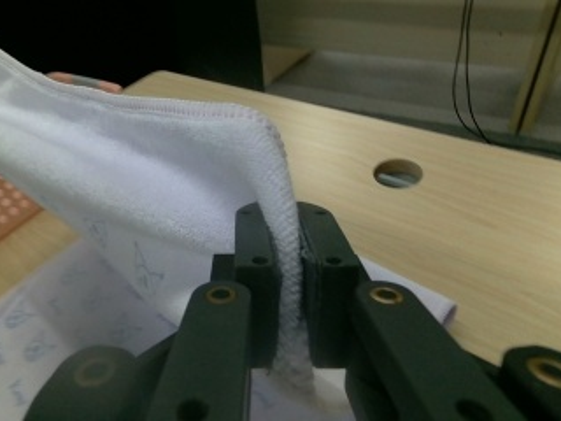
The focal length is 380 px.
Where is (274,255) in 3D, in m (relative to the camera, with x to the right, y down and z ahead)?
(-0.002, 0.010, 0.086)

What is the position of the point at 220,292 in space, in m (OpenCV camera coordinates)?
(-0.011, 0.015, 0.071)

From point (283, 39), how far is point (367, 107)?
0.462 meters

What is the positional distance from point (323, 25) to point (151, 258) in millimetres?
1540

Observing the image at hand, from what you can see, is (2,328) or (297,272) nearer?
(297,272)

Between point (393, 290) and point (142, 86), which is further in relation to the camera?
point (142, 86)

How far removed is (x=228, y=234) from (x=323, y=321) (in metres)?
0.061

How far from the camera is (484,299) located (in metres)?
0.298

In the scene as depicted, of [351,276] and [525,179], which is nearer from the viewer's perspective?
[351,276]

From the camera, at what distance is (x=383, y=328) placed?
0.203 ft

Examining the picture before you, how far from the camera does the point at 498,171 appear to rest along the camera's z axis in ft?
1.296

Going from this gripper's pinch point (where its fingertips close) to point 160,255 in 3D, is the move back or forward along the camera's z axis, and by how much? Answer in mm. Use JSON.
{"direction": "forward", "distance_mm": 43}

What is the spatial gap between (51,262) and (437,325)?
0.434m

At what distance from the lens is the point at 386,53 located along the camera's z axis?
143.8cm

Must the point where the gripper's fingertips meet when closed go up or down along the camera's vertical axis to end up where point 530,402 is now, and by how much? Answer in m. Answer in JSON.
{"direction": "down", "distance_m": 0.019}

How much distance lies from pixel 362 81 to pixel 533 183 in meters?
1.567

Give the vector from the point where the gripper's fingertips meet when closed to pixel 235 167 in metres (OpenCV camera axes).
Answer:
(-0.013, -0.020, 0.012)

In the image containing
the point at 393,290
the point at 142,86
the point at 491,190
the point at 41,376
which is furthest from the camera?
the point at 142,86

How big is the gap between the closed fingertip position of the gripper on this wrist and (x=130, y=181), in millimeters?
80

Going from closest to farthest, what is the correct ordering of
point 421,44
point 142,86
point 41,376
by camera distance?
point 41,376, point 142,86, point 421,44

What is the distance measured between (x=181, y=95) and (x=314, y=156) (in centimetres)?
31.5

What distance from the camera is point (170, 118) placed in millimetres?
143

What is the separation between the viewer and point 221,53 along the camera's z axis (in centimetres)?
128.2

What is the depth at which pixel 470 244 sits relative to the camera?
1.102ft

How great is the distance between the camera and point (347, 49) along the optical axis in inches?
59.23

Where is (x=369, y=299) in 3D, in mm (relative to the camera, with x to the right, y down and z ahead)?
(16, 16, 70)

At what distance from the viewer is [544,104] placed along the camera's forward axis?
1.463 m
